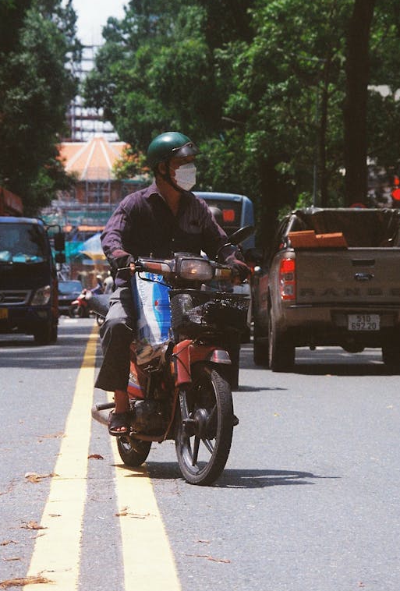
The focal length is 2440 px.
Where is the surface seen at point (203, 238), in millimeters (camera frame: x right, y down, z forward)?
(16, -284, 12274)

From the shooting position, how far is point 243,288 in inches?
1287

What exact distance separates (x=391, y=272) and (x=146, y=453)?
13.3 metres

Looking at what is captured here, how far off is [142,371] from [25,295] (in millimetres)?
26668

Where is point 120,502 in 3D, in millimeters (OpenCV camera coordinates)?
(-356, 926, 10895)

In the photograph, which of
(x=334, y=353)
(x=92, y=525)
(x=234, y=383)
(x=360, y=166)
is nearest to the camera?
(x=92, y=525)

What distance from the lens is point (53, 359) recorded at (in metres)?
31.0

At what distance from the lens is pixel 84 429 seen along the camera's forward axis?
54.1ft

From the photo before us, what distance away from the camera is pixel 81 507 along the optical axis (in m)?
10.7

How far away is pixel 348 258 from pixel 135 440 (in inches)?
529

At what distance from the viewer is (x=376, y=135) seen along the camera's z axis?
75.9m

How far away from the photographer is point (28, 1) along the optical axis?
6675 cm

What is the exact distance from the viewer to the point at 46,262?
40011 mm

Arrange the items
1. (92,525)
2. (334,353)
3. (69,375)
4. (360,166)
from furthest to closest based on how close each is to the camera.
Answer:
(360,166) > (334,353) > (69,375) > (92,525)

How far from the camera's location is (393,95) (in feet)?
257

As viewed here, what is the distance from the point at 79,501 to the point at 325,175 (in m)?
55.7

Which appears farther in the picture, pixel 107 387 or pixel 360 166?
pixel 360 166

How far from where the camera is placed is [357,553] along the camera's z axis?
8879mm

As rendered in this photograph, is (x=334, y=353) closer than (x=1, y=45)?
Yes

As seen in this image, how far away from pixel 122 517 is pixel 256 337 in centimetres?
1943

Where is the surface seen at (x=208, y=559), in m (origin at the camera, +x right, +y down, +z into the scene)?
(0.03, 0.94, 8.68)

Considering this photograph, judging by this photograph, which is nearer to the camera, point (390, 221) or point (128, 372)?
point (128, 372)

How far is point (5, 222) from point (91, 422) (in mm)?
23564
